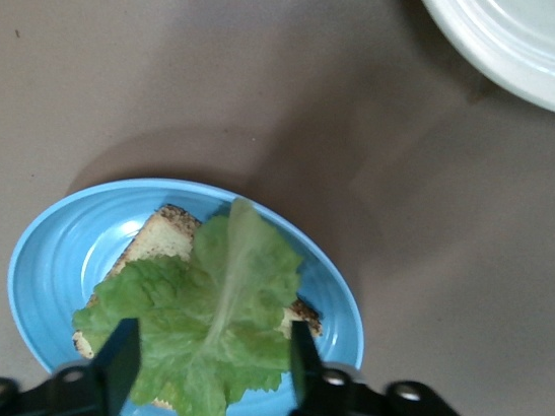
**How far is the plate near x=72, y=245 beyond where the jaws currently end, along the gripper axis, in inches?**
2.0in

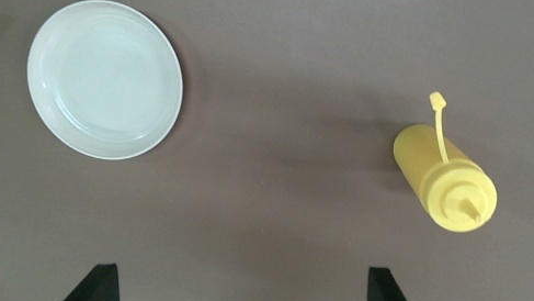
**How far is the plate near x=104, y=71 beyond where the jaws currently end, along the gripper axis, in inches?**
15.4in

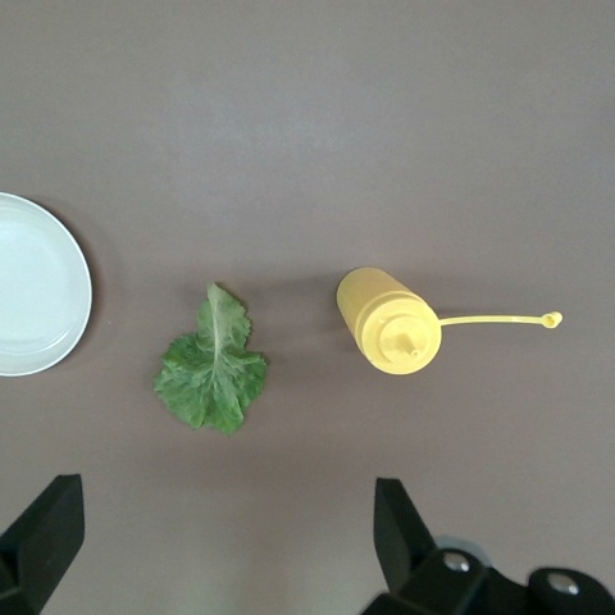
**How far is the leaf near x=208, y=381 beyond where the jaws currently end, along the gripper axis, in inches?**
14.9in

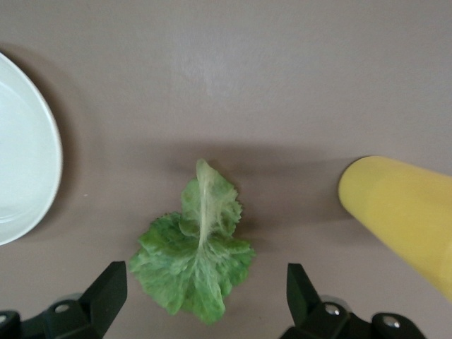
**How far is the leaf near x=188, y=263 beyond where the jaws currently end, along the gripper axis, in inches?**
4.1in

